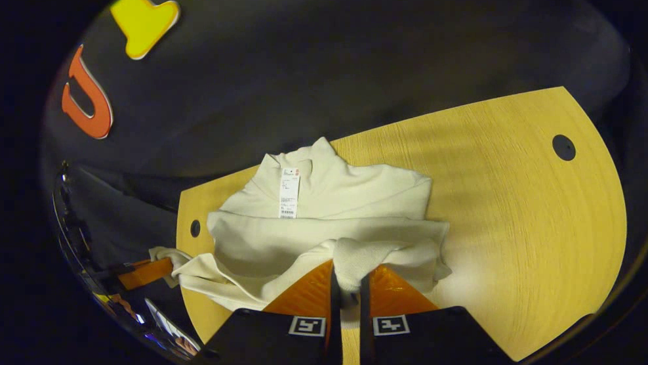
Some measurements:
range the surface at <443, 262> to the surface at <295, 46> - 17.0 inches.
the surface at <430, 205> observed depth - 12.2 inches.
estimated 3D distance, the surface at <441, 59> to the surface at <485, 293> - 17.2 inches.
the surface at <485, 293> z distance from camera - 8.1 inches.
range to the surface at <311, 224> - 14.5 inches.
